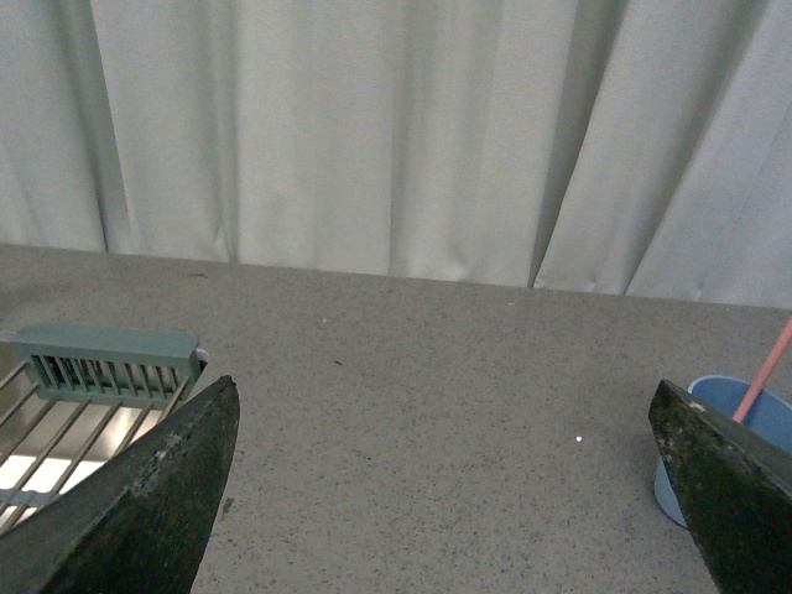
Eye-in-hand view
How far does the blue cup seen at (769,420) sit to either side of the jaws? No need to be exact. right by 27 cm
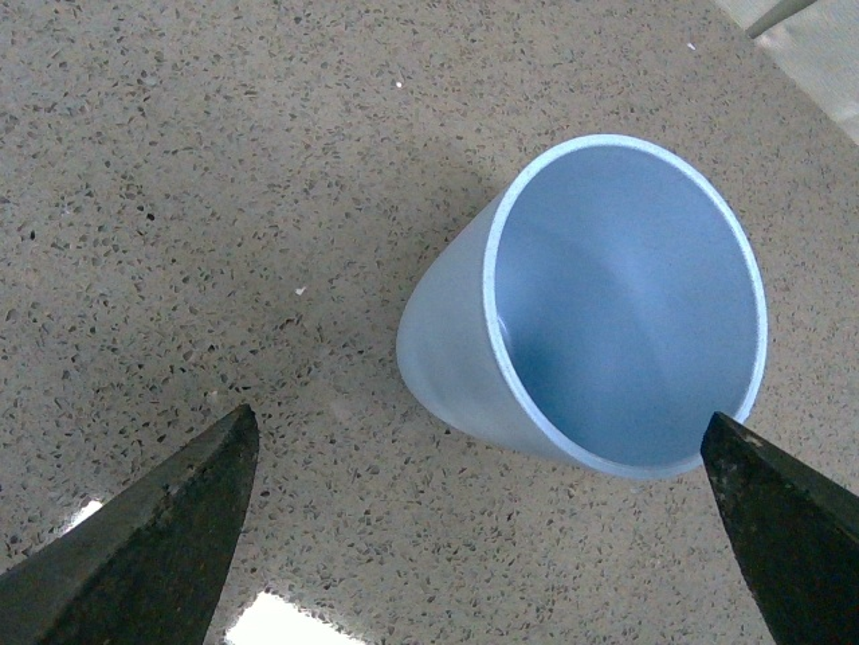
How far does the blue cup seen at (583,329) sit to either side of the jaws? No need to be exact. right by 4 cm
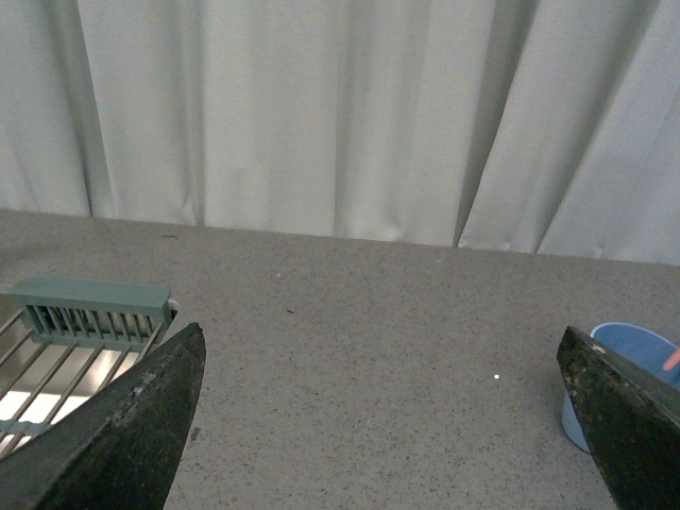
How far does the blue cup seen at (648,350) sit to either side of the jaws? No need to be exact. right by 26 cm
